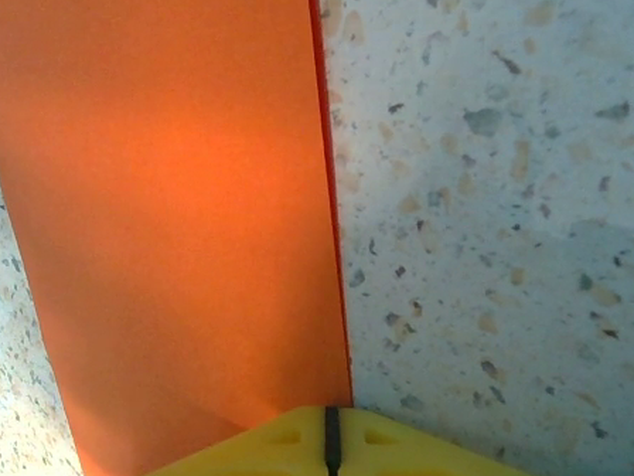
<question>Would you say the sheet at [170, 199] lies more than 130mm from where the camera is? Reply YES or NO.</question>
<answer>NO</answer>
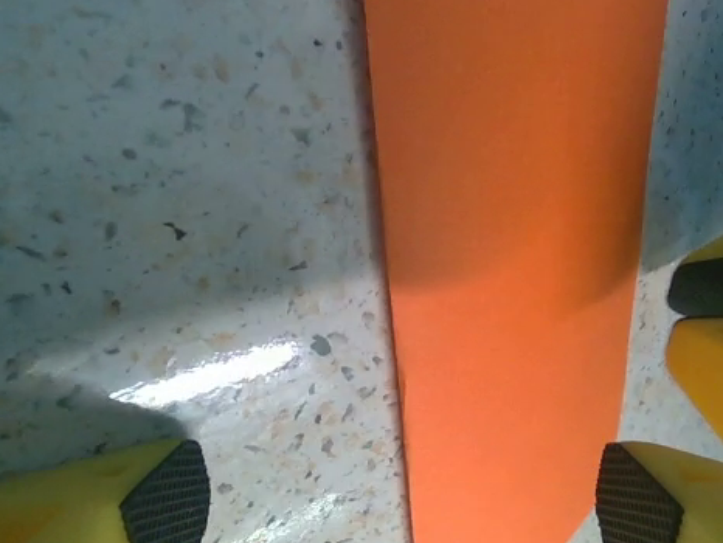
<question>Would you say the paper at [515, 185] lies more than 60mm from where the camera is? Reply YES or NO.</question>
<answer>YES</answer>
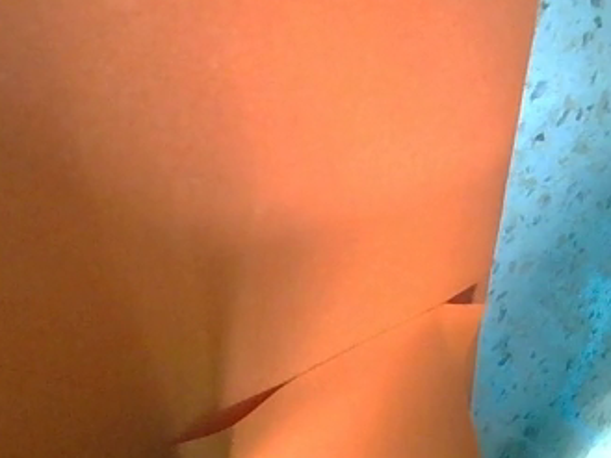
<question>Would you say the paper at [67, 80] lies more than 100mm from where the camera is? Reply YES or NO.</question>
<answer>NO</answer>
